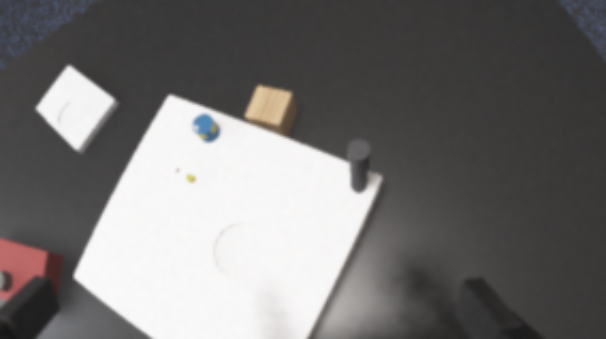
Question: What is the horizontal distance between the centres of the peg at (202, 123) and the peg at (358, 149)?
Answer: about 5.1 inches

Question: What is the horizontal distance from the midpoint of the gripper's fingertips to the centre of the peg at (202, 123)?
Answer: about 6.4 inches

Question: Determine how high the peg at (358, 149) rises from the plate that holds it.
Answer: about 2.8 inches

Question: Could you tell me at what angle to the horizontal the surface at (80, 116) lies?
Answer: about 6°

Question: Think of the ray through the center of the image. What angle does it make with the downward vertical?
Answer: about 21°

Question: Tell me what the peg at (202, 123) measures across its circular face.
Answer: about 0.8 inches

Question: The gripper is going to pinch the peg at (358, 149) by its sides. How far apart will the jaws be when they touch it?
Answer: about 0.5 inches

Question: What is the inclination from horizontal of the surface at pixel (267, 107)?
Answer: about 1°

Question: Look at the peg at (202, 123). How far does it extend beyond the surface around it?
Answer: about 0.7 inches

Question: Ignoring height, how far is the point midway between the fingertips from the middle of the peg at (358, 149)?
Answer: about 3.5 inches

